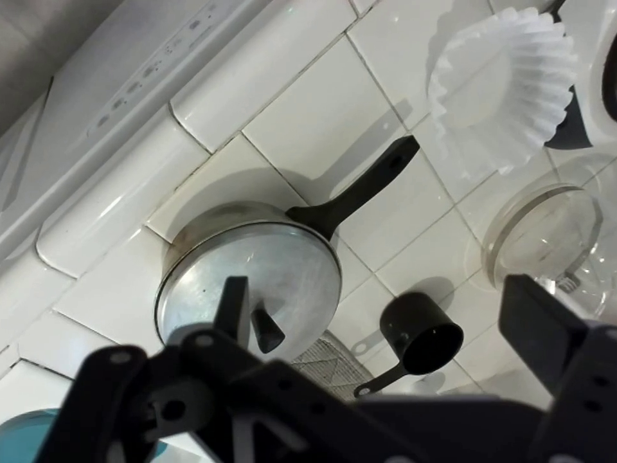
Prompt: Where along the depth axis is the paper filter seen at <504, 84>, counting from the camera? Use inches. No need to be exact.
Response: Roughly 17in.

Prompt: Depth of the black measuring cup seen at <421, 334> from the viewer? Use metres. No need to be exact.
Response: Roughly 0.54m.

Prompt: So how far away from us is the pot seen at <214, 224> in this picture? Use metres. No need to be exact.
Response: Roughly 0.37m.

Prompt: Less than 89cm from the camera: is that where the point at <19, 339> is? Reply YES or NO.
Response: YES.

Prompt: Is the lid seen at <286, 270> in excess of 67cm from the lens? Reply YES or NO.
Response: NO.

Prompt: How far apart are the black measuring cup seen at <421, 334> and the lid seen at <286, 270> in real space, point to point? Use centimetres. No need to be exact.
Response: Roughly 23cm.

